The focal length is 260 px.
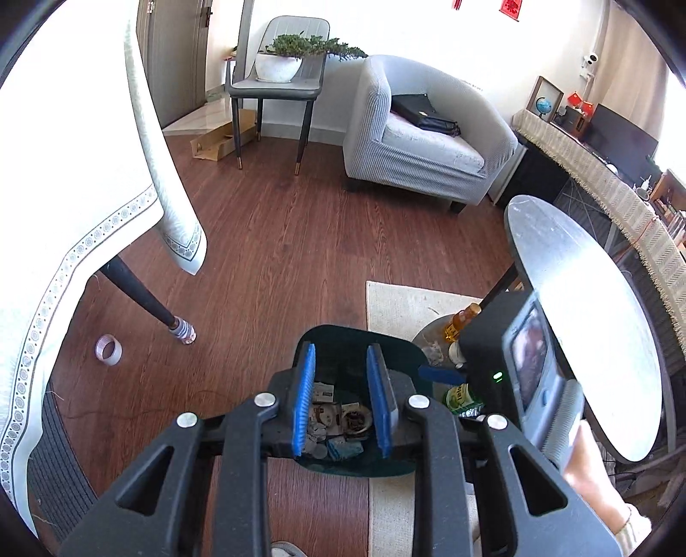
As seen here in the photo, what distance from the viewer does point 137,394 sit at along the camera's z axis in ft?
1.585

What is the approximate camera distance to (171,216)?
31.4cm

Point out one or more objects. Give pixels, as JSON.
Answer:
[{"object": "white tablecloth", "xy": [64, 151]}]

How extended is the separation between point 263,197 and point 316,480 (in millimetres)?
1025

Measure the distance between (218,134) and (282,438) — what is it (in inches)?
67.15

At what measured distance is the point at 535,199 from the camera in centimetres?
36.8

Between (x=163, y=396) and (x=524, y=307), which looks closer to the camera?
(x=524, y=307)

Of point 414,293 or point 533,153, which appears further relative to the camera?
point 533,153

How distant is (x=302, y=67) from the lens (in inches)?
39.34

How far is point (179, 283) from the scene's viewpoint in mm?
714

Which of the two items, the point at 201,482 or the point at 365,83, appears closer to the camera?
the point at 201,482

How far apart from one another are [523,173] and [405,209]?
0.909 m

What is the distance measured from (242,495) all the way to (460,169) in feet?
3.914

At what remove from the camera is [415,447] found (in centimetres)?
6.7

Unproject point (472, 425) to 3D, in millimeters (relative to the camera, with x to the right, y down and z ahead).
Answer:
(46, 49, 74)

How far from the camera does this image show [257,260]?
0.826 m

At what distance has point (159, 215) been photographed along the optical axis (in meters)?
0.271

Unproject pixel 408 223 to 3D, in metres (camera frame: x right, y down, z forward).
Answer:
(0.296, -0.265, 1.108)
